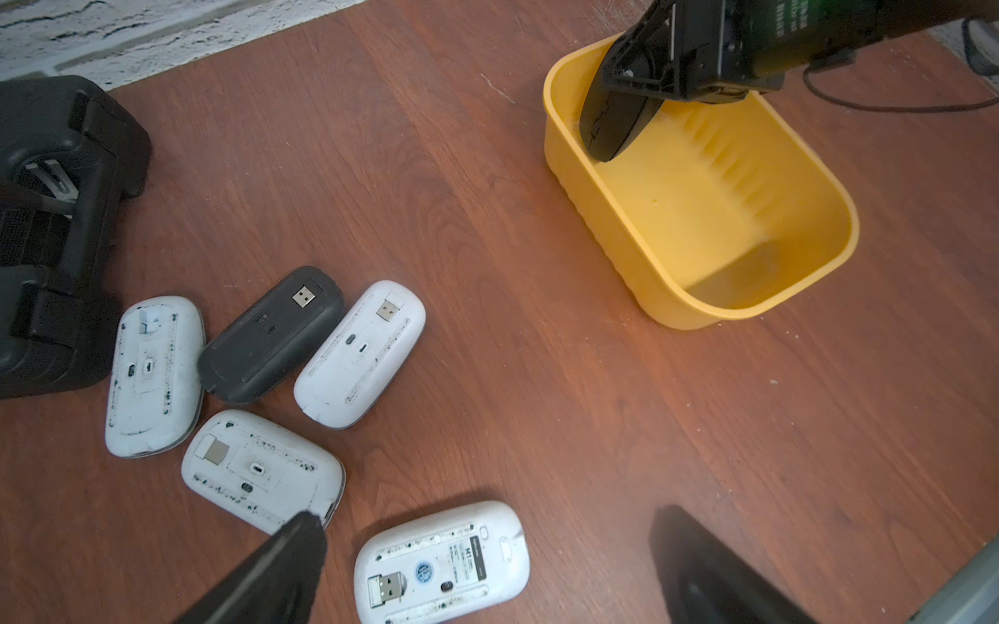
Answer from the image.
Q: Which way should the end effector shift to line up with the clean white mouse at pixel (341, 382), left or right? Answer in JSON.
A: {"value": "left"}
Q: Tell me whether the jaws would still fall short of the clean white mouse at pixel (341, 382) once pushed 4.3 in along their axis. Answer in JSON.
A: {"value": true}
